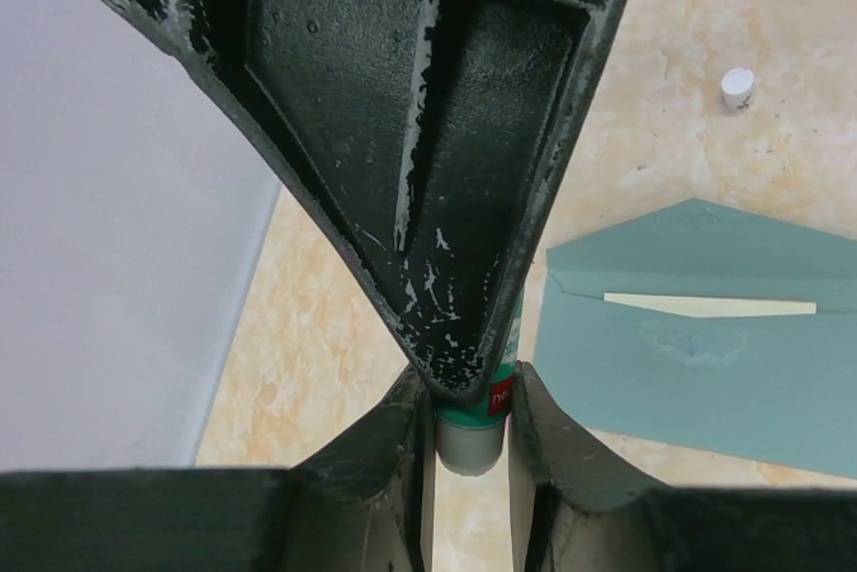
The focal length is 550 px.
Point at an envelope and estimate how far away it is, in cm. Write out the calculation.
Pixel: (773, 390)
Edges: (707, 449), (752, 213)
Apparent span = sqrt((752 - 707)^2 + (449 - 213)^2) = 240 px
Real span: about 15.2 cm
Distance from the camera = focal length * real span / apparent span = 550 * 15.2 / 240 = 34.8 cm
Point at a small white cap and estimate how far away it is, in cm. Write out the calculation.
Pixel: (737, 83)
Edges: (737, 67), (737, 108)
Apparent span = 108 - 67 = 41 px
Real span: about 2.5 cm
Distance from the camera = focal length * real span / apparent span = 550 * 2.5 / 41 = 33.5 cm
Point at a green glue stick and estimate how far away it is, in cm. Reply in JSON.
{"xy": [468, 424], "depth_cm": 12.6}
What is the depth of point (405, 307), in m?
0.105
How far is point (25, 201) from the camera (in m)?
0.455
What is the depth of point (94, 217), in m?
0.497
